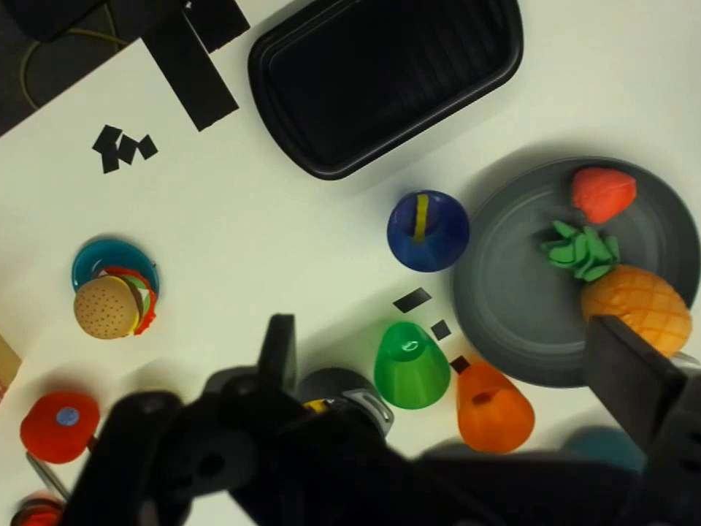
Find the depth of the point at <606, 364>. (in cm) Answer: 14.8 cm
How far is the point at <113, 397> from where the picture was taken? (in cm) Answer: 64.3 cm
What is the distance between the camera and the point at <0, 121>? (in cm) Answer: 132.6 cm
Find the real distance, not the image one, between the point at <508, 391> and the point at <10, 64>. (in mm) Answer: 1379 mm
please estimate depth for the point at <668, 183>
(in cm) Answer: 56.9 cm
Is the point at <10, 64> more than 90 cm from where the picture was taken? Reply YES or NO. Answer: YES
